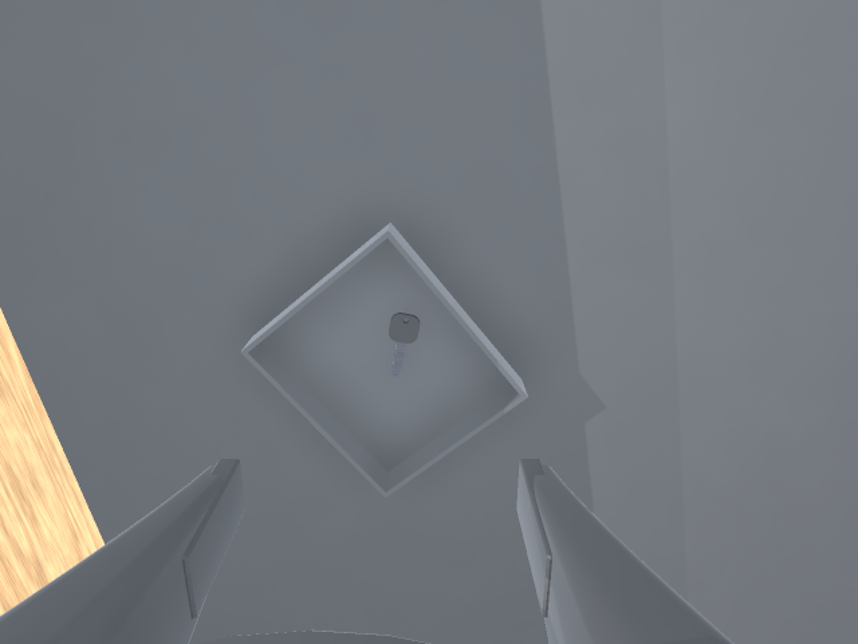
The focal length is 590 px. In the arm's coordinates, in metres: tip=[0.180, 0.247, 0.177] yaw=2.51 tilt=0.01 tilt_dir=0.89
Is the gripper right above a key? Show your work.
Key: pixel (402, 336)
Where the gripper would land: (407, 254)
Offset right in the image ≈ -0.004 m
Offset up in the image ≈ -0.064 m
Image right, in the arm's axes = (cos(yaw), sin(yaw)) = (cos(2.51), sin(2.51)) = (-0.807, 0.590)
Image up, in the arm's axes = (-sin(yaw), cos(yaw)) = (-0.590, -0.807)
Move = offset right * image right + offset up * image up = -0.004 * (-0.807, 0.590) + (-0.064) * (-0.590, -0.807) = (0.041, 0.049) m
New position = tip + move = (0.180, 0.247) + (0.041, 0.049) = (0.221, 0.296) m
Length of the move = sqrt(0.041^2 + 0.049^2) = 0.064 m
Lined up (within 0.02 m)? 0.064 >= 0.02, so no
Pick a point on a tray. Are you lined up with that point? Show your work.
Tray: pixel (357, 362)
Where the gripper would land: (407, 254)
Offset right in the image ≈ -0.038 m
Offset up in the image ≈ -0.086 m
Image right, in the arm's axes = (cos(yaw), sin(yaw)) = (cos(2.51), sin(2.51)) = (-0.807, 0.590)
Image up, in the arm's axes = (-sin(yaw), cos(yaw)) = (-0.590, -0.807)
Move = offset right * image right + offset up * image up = -0.038 * (-0.807, 0.590) + (-0.086) * (-0.590, -0.807) = (0.081, 0.047) m
New position = tip + move = (0.180, 0.247) + (0.081, 0.047) = (0.261, 0.294) m
Length of the move = sqrt(0.081^2 + 0.047^2) = 0.094 m
Lined up (within 0.02 m)? 0.094 >= 0.02, so no
